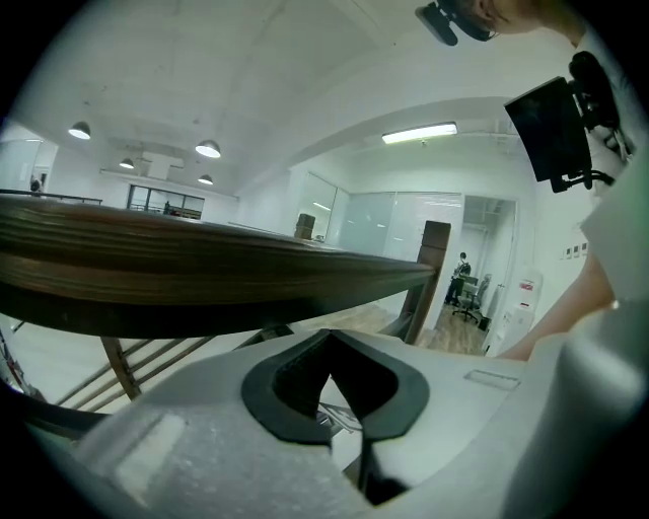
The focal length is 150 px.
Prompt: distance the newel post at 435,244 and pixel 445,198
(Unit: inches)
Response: ~84 inches

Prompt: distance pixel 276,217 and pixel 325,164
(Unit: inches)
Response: ~59 inches

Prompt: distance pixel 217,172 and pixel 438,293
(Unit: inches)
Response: ~285 inches

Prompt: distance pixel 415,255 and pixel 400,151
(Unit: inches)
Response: ~86 inches

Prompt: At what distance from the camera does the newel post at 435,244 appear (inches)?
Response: ~28 inches

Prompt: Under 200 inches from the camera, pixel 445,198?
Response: yes

